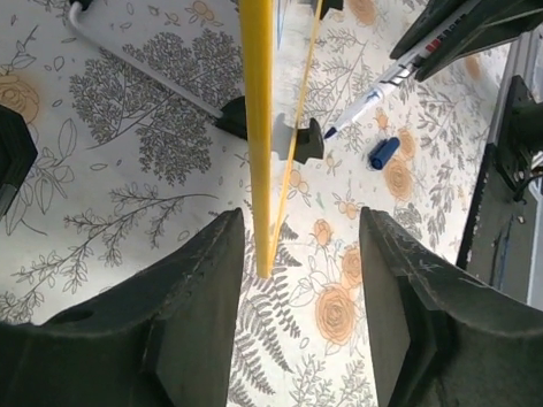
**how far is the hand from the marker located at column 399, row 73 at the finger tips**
11.8 centimeters

